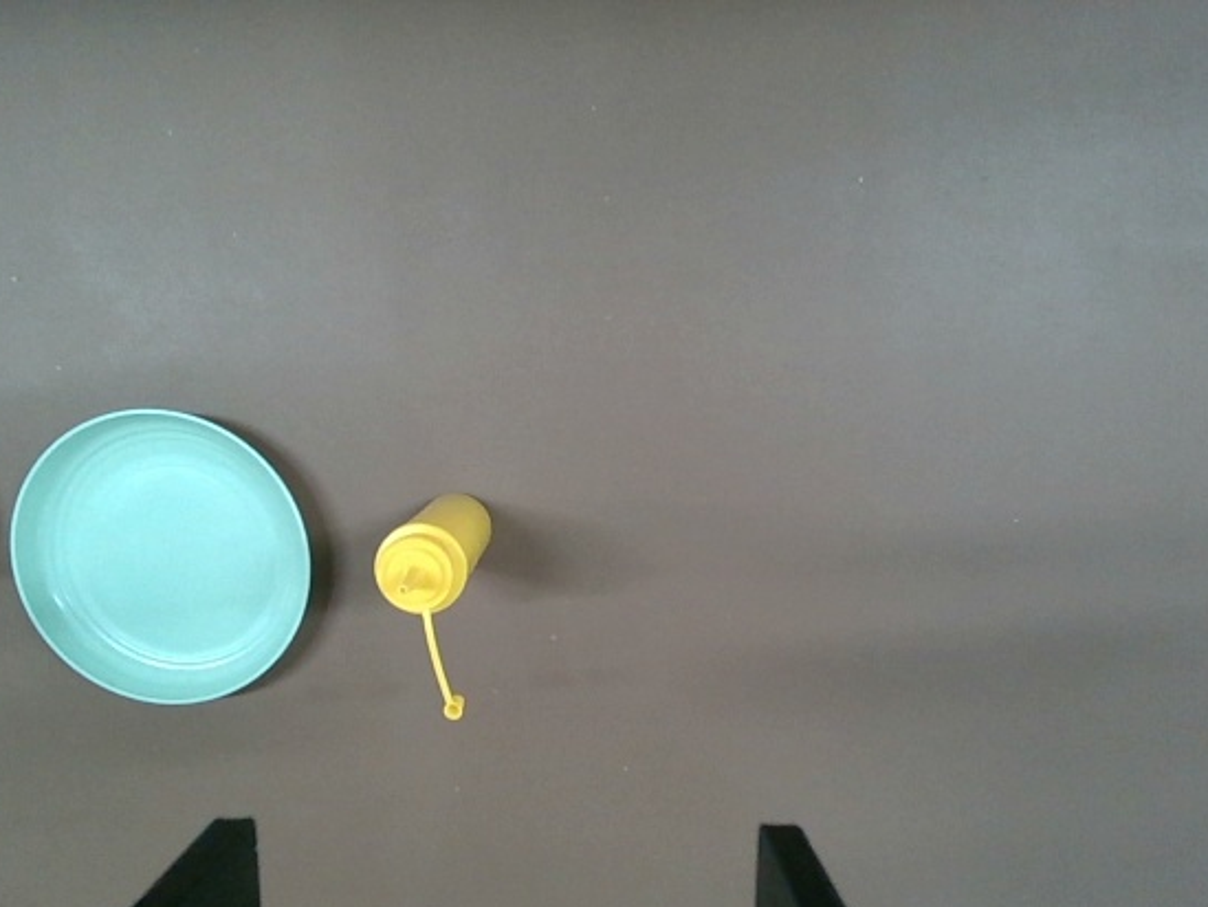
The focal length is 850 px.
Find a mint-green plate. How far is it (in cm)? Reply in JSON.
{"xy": [161, 555], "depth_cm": 57.6}
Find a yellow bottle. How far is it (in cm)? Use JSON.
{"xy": [425, 560], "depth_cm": 42.2}
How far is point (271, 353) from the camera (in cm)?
55.4
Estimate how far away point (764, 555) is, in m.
0.57
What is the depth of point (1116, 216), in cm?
52.5
